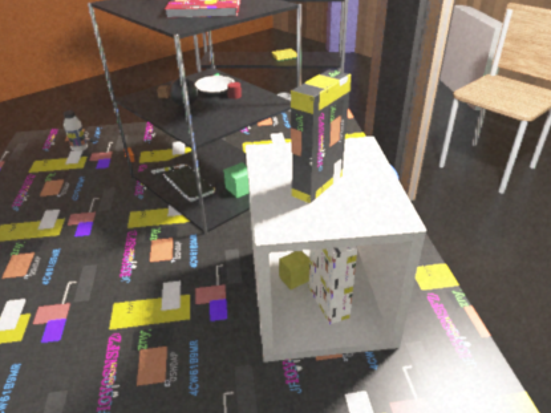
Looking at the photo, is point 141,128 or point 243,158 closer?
point 243,158

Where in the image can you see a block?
(236, 179)

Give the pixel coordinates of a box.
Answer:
(333, 280)

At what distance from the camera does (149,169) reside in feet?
4.351

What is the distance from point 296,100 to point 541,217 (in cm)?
219.9

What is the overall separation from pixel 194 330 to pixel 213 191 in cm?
44.2

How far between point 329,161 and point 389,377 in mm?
379

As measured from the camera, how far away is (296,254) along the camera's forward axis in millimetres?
926

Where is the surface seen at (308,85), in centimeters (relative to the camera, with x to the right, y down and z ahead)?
(4.6, -16.8, 65.1)

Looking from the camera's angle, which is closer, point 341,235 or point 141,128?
point 341,235

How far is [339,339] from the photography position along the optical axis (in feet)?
2.695

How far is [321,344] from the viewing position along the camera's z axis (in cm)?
81.3

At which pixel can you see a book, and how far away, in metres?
(205, 1), 0.959 metres

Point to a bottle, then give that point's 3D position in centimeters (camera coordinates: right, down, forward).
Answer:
(75,132), at (-59.7, -22.1, 139.9)

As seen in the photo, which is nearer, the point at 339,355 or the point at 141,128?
the point at 339,355

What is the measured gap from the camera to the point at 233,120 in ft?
3.482

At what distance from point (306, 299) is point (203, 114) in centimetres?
49.1

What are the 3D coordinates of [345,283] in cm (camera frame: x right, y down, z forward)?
(12.2, 13.3, 79.7)

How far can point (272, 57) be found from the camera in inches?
97.82

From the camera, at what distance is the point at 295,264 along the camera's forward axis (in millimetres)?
901

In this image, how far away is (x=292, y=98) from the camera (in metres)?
0.644
